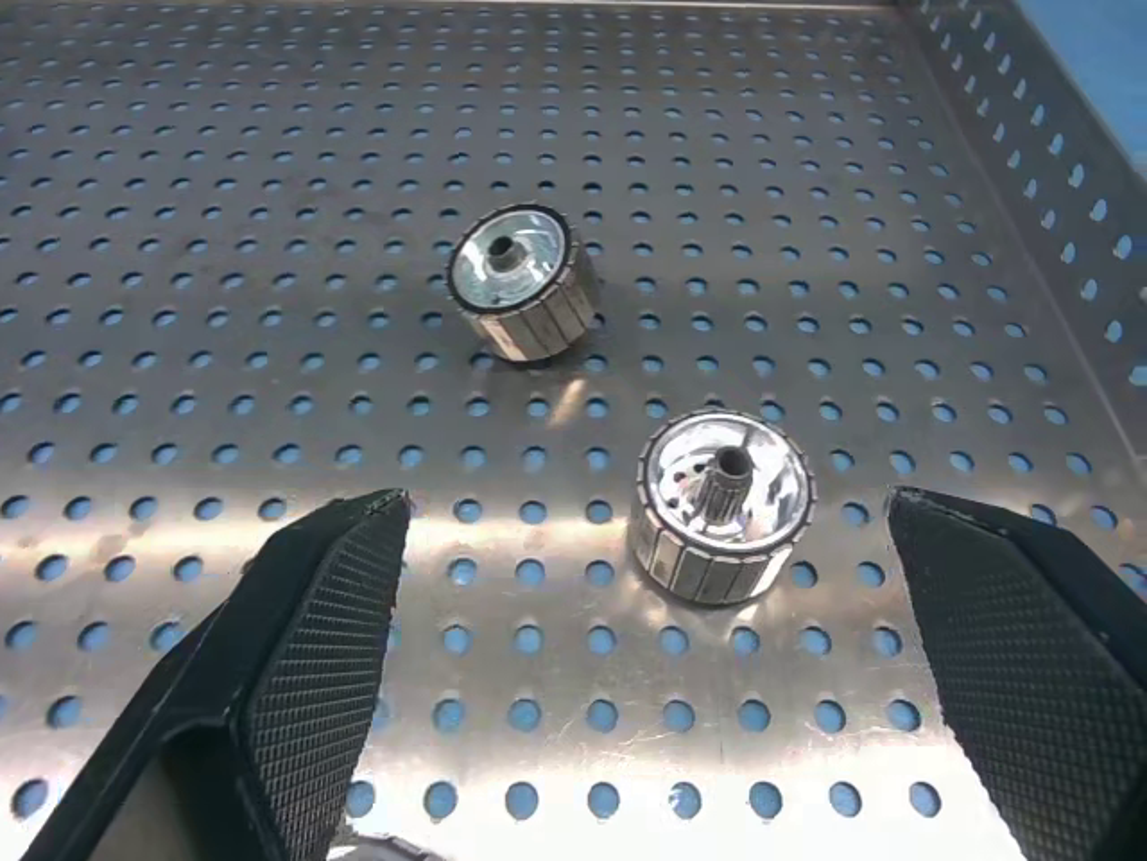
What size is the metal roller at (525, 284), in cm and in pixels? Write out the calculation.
Real size ≈ 4.8 cm
Endpoints: (483, 217), (566, 347)
Size in the image = sqrt((566 - 483)^2 + (347 - 217)^2) = 154 px
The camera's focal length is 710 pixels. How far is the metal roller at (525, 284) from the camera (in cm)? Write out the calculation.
Depth = focal length * real size / size in the image = 710 * 4.8 / 154 = 22.1 cm
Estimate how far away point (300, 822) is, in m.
0.067
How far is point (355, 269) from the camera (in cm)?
24.8
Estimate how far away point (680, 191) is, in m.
0.282
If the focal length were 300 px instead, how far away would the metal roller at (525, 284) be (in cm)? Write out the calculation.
Depth = focal length * real size / size in the image = 300 * 4.8 / 154 = 9.4 cm
